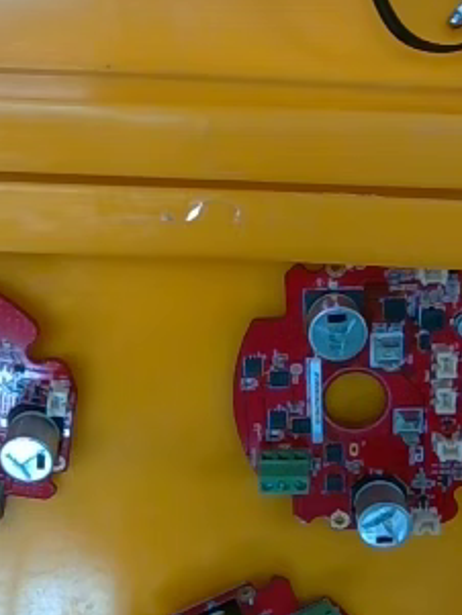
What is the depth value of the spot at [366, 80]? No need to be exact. 9 inches.
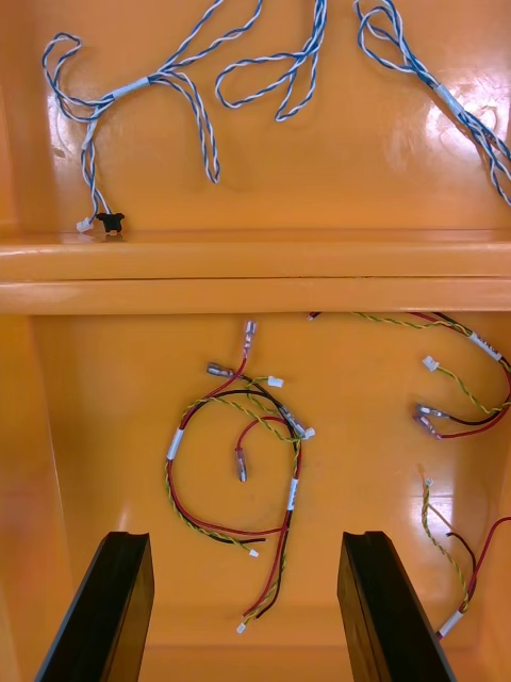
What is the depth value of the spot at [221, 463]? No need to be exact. 11 inches.
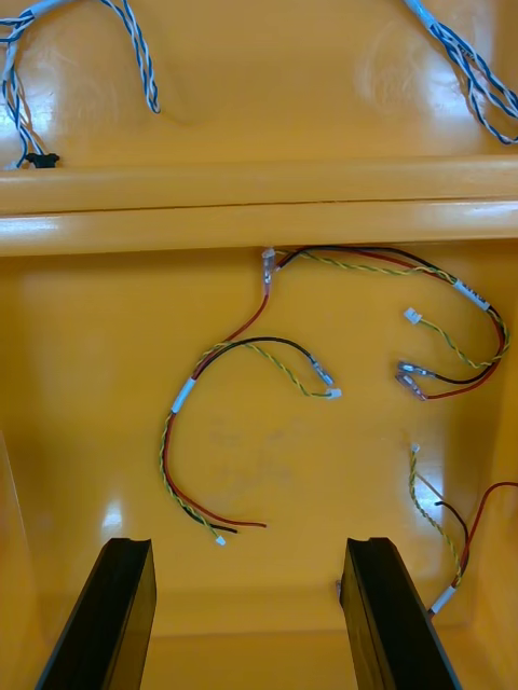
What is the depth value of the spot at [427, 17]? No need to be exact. 8 inches.
